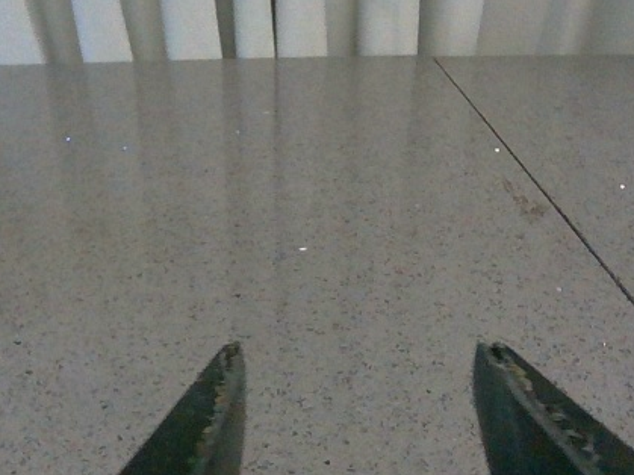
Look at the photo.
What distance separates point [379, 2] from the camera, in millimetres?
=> The camera is 695 mm from point [379, 2].
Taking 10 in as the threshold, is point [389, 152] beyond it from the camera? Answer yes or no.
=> yes
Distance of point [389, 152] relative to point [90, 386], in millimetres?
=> Best guess: 303 mm.
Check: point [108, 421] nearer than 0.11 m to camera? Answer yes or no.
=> no
